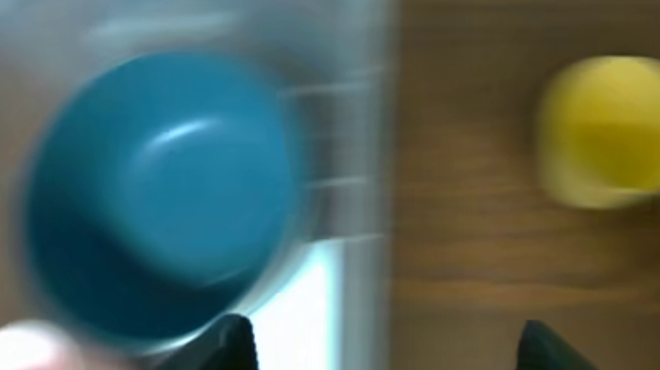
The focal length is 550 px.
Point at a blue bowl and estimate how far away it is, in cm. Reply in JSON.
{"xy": [166, 200], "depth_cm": 36.3}
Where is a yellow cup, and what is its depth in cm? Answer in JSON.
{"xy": [623, 106], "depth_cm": 32.0}
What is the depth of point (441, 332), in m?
0.344
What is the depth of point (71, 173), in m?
0.329
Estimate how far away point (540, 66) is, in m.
0.392
